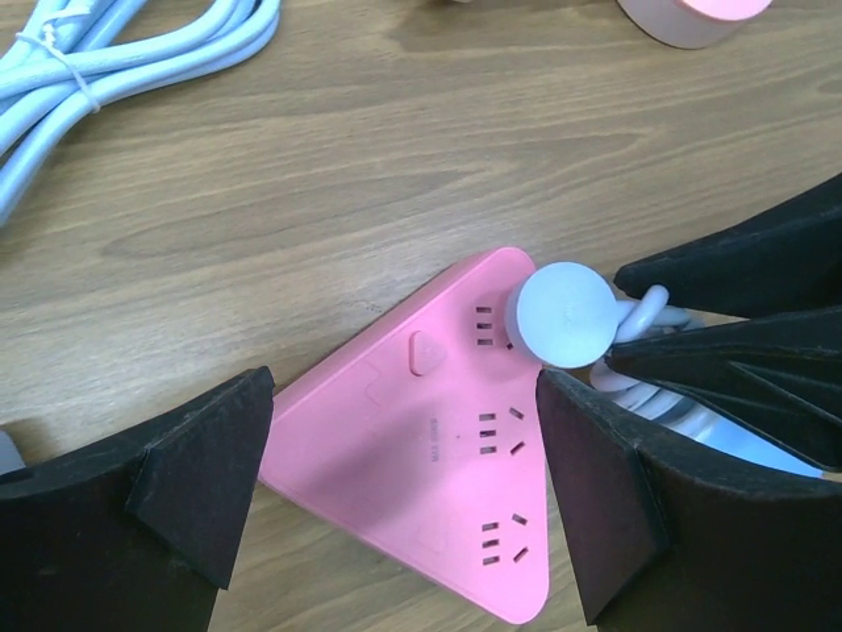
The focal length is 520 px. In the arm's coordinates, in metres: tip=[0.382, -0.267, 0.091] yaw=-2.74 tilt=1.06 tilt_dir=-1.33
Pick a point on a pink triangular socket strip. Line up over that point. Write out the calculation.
Pink triangular socket strip: pixel (408, 440)
Going straight down, the gripper lands at: (382, 383)
Gap right in the image ≈ 0.010 m
Gap up in the image ≈ -0.020 m
Image right, in the arm's axes = (cos(yaw), sin(yaw)) = (cos(-2.74), sin(-2.74)) = (-0.920, -0.391)
Image up, in the arm's axes = (-sin(yaw), cos(yaw)) = (0.391, -0.920)
Move = gap right · image right + gap up · image up = 0.010 · (-0.920, -0.391) + (-0.020) · (0.391, -0.920) = (-0.017, 0.014) m
Target = tip + move = (0.382, -0.267) + (-0.017, 0.014) = (0.365, -0.253) m
Length of the move = √((-0.017)² + 0.014²) = 0.022 m
Lined up to begin with (within 0.02 m)? 0.022 ≥ 0.02, so no
